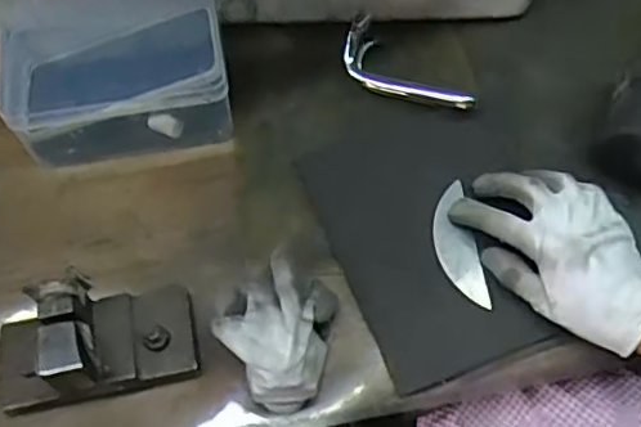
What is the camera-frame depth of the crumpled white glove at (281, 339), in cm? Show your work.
Edge pixels: (231, 301), (317, 393)
Physical size parallel to the image plane ≈ 8.4 cm
Apparent size = √((317 - 231)² + (393 - 301)²) = 126 px
Focal length ≈ 720 px
Depth = focal length · physical size / apparent size = 720 · 8.4 / 126 = 48.0 cm
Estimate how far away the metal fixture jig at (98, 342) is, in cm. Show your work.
Edge pixels: (0, 352), (193, 312)
Physical size parallel to the image plane ≈ 13.1 cm
Apparent size = √((193 - 0)² + (352 - 312)²) = 197 px
Depth = focal length · physical size / apparent size = 720 · 13.1 / 197 = 47.9 cm
